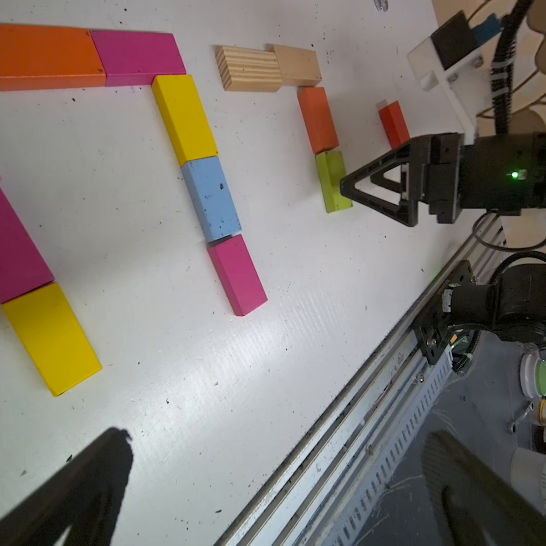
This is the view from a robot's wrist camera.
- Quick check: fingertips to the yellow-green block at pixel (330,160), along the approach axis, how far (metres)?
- 0.284 m
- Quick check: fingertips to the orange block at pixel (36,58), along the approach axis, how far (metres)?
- 0.156 m
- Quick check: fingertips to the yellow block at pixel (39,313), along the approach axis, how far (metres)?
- 0.084 m
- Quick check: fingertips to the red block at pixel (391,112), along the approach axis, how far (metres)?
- 0.387 m
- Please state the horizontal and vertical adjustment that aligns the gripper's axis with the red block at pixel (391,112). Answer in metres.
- Right by 0.150 m, then up by 0.082 m
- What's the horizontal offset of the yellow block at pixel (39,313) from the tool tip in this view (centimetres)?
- Left by 13.8 cm
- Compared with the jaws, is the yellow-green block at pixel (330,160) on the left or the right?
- Right
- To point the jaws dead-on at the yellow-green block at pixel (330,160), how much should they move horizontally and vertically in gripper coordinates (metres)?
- Right by 0.057 m, then up by 0.040 m
